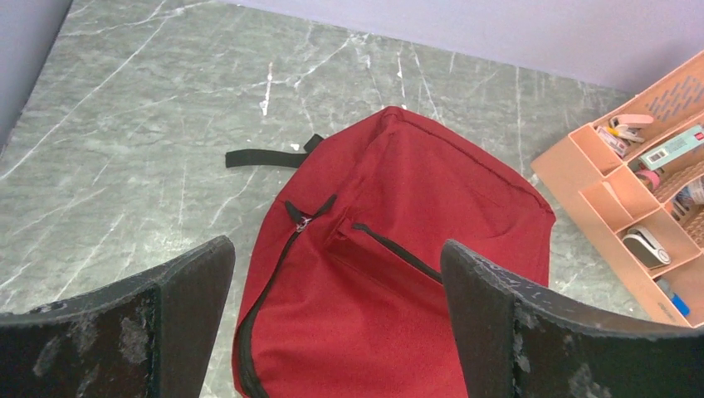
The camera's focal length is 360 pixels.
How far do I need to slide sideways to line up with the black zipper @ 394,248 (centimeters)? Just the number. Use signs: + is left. -4.8
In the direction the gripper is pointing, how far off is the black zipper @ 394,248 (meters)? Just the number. 0.105
